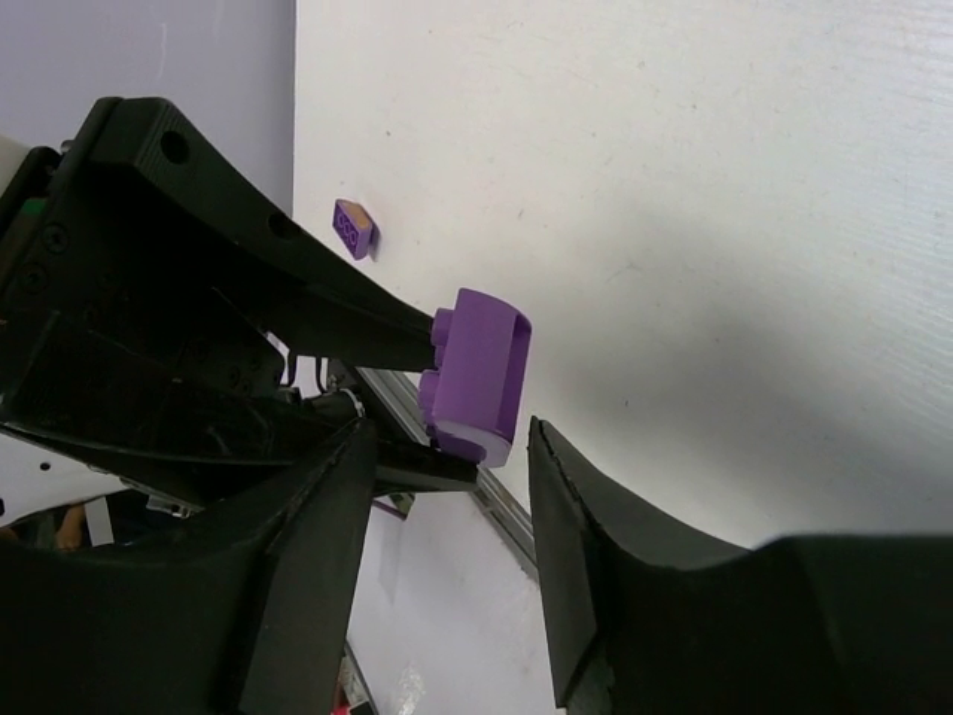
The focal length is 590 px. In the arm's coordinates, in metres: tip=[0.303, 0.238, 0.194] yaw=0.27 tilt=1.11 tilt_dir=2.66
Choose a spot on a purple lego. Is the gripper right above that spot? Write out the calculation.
Purple lego: pixel (471, 395)
Where the gripper would land: (807, 355)
Error right in the image ≈ 0.015 m (measured in the arm's xy plane; from this camera angle, the point appears left of the landing spot)
Error up in the image ≈ 0.013 m (measured in the arm's xy plane; from this camera angle, the point appears below the landing spot)
Image right, in the arm's axes = (cos(yaw), sin(yaw)) = (cos(0.27), sin(0.27)) = (0.964, 0.267)
Image up, in the arm's axes = (-sin(yaw), cos(yaw)) = (-0.267, 0.964)
Move = error right · image right + error up · image up = 0.015 · (0.964, 0.267) + 0.013 · (-0.267, 0.964) = (0.011, 0.017) m
New position = tip + move = (0.303, 0.238) + (0.011, 0.017) = (0.314, 0.255) m
Length of the move = √(0.011² + 0.017²) = 0.02025 m
Lined up (within 0.02 m)? 0.02025 ≥ 0.02, so no
